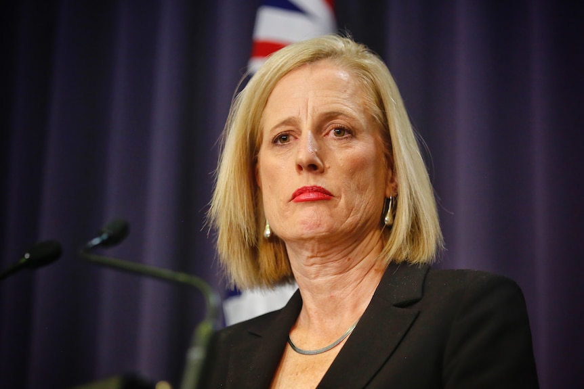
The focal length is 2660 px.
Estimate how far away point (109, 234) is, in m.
2.480
